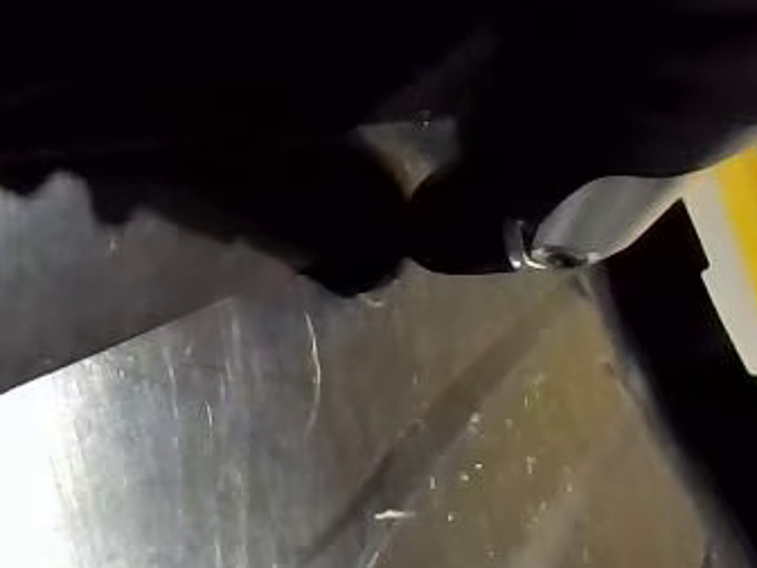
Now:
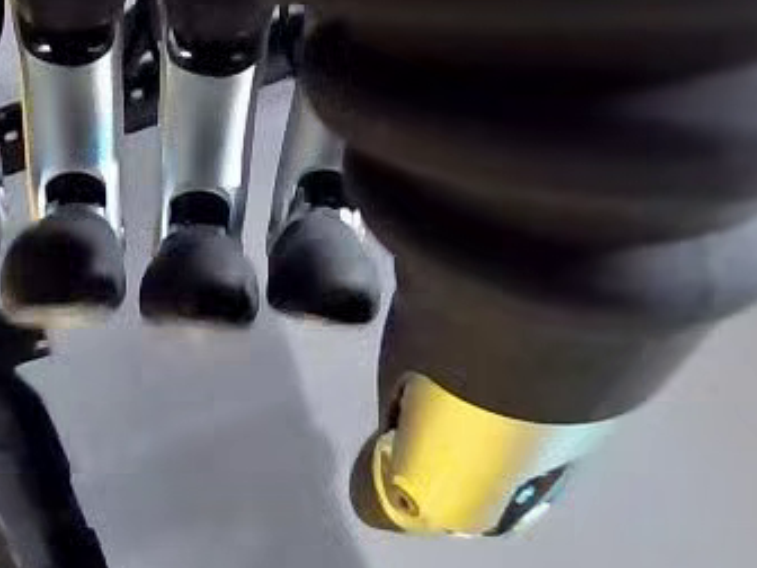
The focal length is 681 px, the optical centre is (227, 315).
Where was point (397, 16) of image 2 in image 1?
on the gripper
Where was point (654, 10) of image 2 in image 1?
on the gripper
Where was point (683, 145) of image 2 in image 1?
on the gripper
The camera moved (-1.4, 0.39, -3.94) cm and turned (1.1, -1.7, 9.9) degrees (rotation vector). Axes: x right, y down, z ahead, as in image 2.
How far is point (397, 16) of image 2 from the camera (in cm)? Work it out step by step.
In image 1: it moves with the camera, so can't triangulate
Estimated depth ≈ 5.6 cm
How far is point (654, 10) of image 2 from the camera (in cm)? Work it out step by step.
In image 1: it moves with the camera, so can't triangulate
Estimated depth ≈ 4.8 cm
